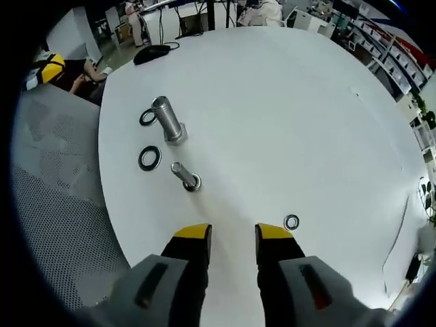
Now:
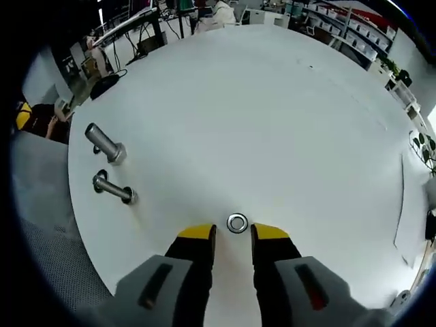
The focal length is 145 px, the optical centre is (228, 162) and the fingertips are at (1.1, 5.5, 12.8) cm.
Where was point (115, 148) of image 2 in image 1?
[178, 128]
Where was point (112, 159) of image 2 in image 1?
[171, 139]
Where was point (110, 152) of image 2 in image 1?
[173, 131]
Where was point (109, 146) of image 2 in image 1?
[173, 125]
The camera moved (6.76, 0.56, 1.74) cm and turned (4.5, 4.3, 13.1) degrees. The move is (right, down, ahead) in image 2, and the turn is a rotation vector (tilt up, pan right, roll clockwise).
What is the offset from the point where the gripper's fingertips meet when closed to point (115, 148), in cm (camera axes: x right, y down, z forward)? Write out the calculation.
Match in image 1: (178, 128)
Lens distortion: too large to triangulate
Depth ≈ 14.4 cm
Right of the camera ≈ -14.6 cm
Down from the camera ≈ -1.7 cm
From the fingertips = (right, down, depth) - fingertips = (-14.6, -1.7, 14.4) - (1.1, 5.5, 12.8) = (-15.7, -7.2, 1.6) cm
Is that point where the fingertips would close? no
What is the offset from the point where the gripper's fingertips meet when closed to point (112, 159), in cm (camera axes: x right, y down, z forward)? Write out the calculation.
Match in image 1: (171, 139)
Lens distortion: too large to triangulate
Depth ≈ 14.5 cm
Right of the camera ≈ -15.4 cm
Down from the camera ≈ -0.3 cm
From the fingertips = (right, down, depth) - fingertips = (-15.4, -0.3, 14.5) - (1.1, 5.5, 12.8) = (-16.5, -5.8, 1.7) cm
Is that point where the fingertips would close? no
